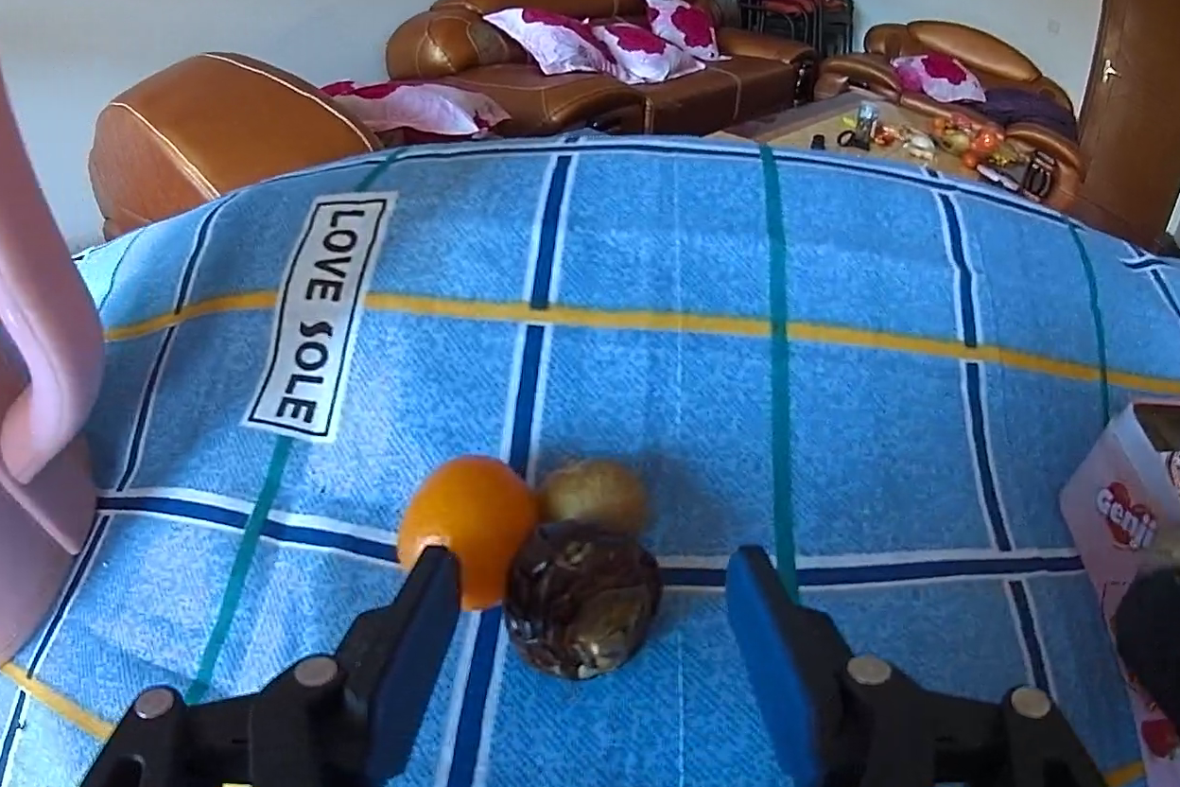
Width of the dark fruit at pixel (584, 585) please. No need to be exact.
Around 3 cm

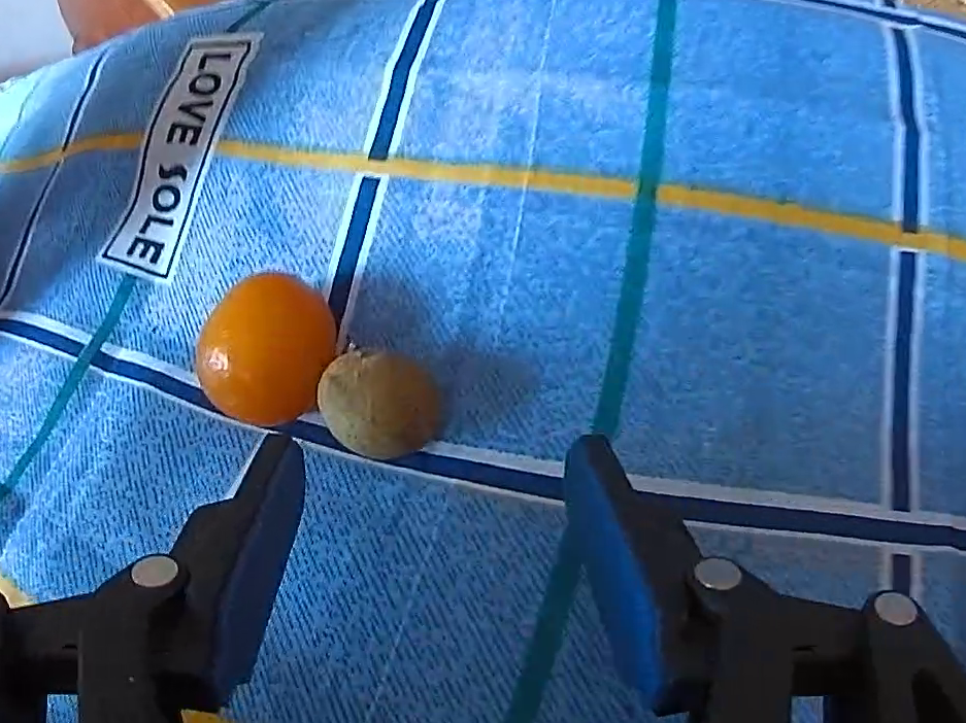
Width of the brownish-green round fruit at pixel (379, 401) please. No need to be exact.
Around 3 cm

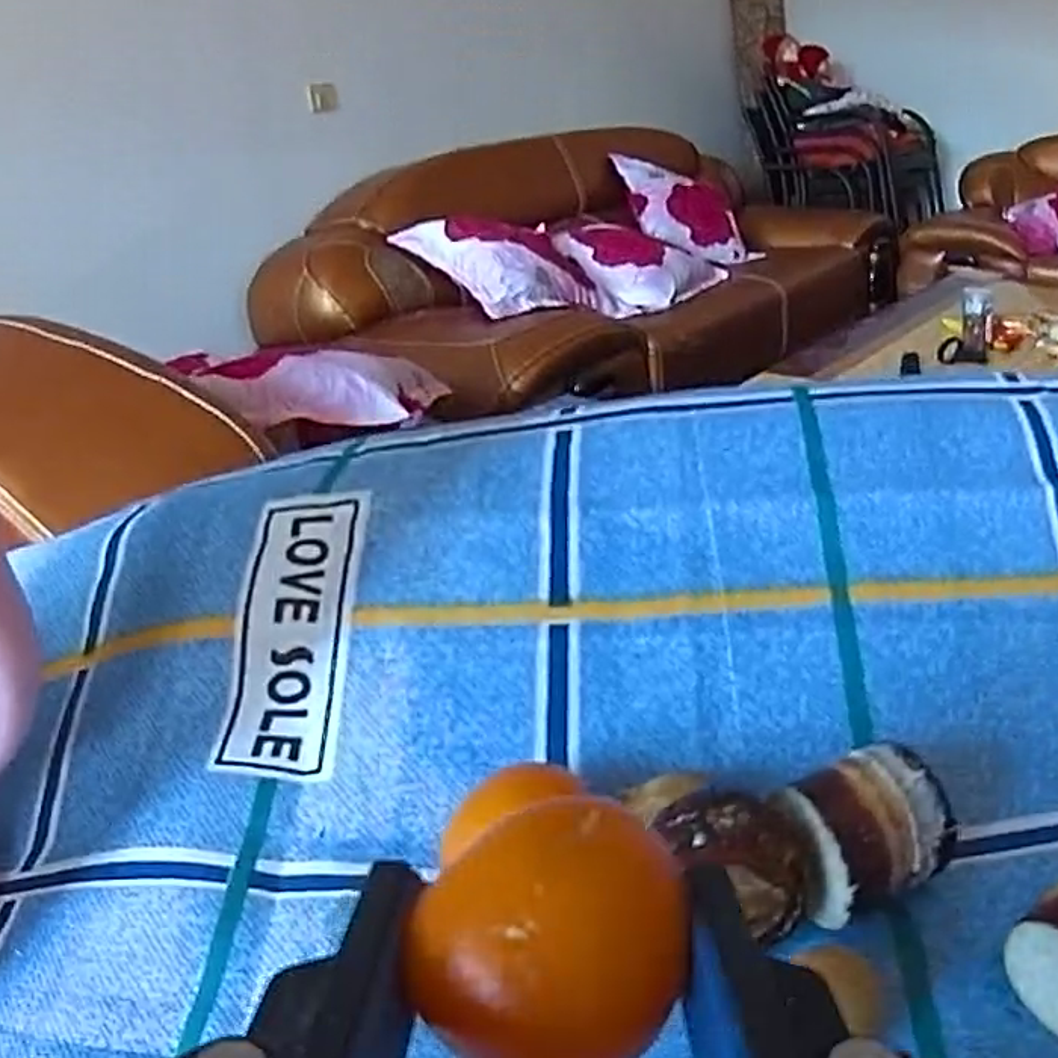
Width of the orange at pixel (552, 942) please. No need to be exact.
Around 3 cm

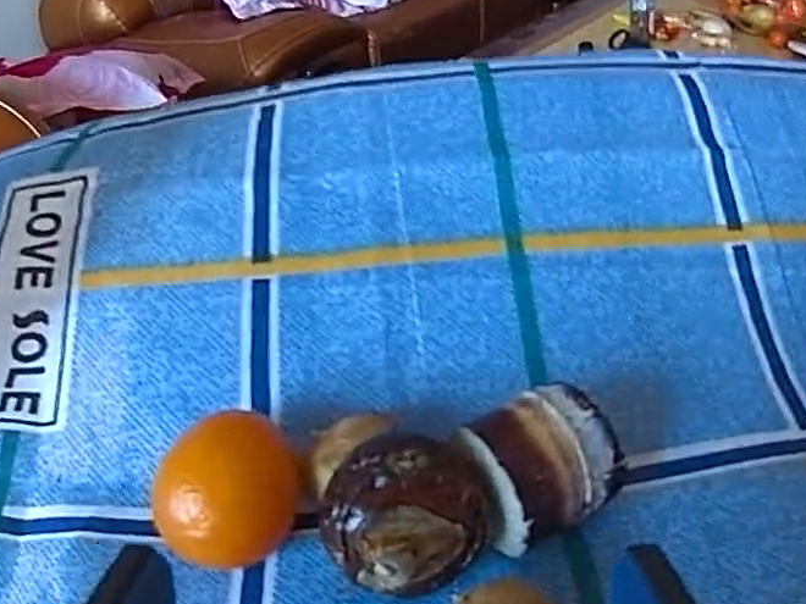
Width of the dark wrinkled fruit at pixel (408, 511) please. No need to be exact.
Around 4 cm

